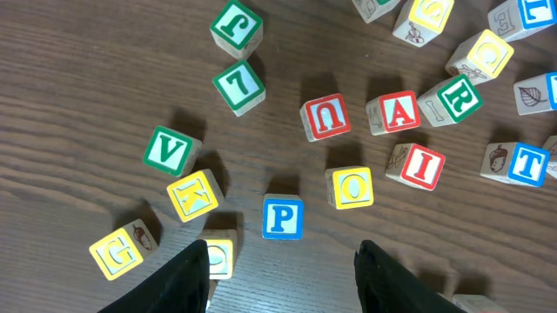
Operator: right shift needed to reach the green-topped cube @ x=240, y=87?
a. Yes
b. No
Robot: b
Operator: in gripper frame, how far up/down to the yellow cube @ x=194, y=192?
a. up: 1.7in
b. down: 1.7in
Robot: b
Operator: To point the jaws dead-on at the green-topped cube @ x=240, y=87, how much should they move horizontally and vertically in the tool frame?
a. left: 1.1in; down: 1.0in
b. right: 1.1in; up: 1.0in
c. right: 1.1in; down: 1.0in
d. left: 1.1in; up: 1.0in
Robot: d
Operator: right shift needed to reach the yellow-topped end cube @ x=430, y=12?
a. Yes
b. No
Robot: a
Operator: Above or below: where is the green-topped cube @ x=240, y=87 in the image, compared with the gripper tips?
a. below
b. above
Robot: b
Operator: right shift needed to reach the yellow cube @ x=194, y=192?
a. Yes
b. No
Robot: b
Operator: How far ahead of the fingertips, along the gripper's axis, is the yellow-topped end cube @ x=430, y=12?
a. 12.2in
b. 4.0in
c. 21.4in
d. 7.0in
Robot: d
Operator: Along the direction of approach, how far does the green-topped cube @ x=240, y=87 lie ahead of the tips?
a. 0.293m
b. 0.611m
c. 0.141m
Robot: c
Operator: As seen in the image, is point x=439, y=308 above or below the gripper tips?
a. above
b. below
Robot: b
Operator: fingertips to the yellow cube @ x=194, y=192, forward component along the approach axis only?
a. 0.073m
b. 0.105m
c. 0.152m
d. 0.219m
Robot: b
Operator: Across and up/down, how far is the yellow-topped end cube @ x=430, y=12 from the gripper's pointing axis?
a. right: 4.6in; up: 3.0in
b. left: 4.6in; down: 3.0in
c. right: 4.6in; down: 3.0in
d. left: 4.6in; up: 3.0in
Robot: a
